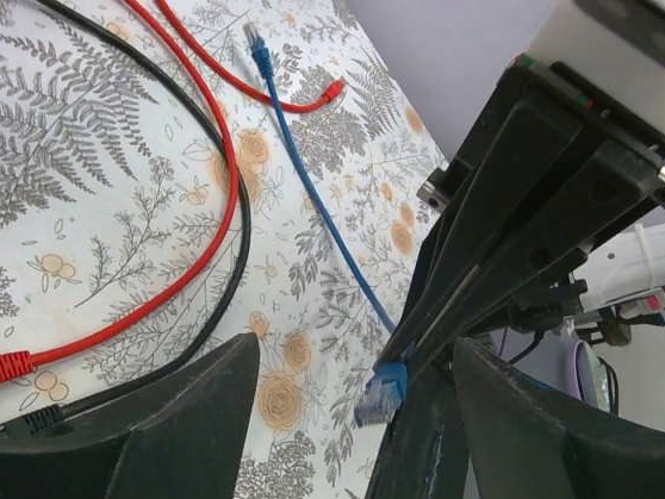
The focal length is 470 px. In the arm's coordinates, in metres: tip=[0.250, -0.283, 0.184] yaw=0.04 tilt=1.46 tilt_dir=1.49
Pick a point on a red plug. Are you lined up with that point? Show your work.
Red plug: at (8, 366)
Where the gripper would land if lowered vertically: (122, 428)
Offset right in the image ≈ -0.061 m
Offset up in the image ≈ 0.012 m
Image right, in the arm's axes = (cos(yaw), sin(yaw)) = (cos(0.04), sin(0.04)) = (0.999, 0.040)
Image up, in the arm's axes = (-sin(yaw), cos(yaw)) = (-0.040, 0.999)
Move = offset right × image right + offset up × image up = -0.061 × (0.999, 0.040) + 0.012 × (-0.040, 0.999) = (-0.061, 0.010) m
Goal = tip + move = (0.250, -0.283) + (-0.061, 0.010) = (0.189, -0.273) m
Distance to move = √((-0.061)² + 0.010²) = 0.062 m
Lined up (within 0.02 m)? 0.062 ≥ 0.02, so no
